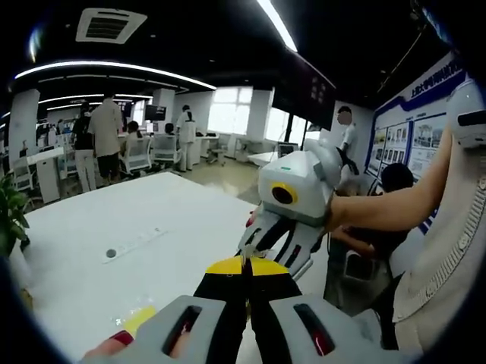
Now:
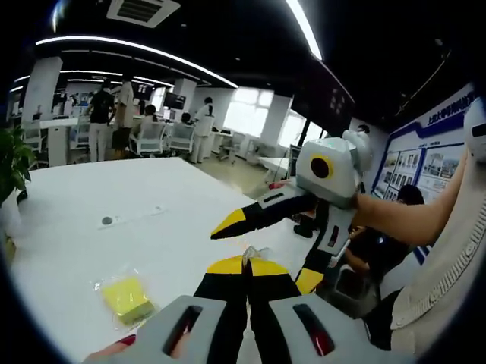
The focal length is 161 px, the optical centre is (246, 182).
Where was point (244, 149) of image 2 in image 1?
[231, 148]
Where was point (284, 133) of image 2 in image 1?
[269, 127]
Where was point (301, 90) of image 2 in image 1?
[280, 84]
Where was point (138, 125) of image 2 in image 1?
[123, 143]
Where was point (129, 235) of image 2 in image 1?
[135, 263]
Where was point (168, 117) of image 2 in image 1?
[151, 130]
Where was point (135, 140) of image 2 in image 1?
[123, 160]
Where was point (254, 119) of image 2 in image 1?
[236, 117]
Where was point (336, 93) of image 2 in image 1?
[316, 82]
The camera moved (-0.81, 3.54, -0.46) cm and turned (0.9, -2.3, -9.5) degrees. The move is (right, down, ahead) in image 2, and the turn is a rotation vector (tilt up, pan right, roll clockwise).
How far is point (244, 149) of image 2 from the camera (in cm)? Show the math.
Same point in image 1: (231, 148)
Lens distortion: small
With the camera's turn undone = (231, 148) rotated by (-0.9, 2.3, 9.5) degrees = (243, 149)
Shift in x = 243 - 244 = -1 px, too small to triangulate
Depth ~ 527.1 cm
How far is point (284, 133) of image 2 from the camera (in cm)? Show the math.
Same point in image 1: (269, 127)
Lens distortion: small
With the camera's turn undone = (269, 127) rotated by (-0.9, 2.3, 9.5) degrees = (284, 134)
Shift in y = 134 - 133 = 1 px, too small to triangulate
Depth ~ 485.6 cm
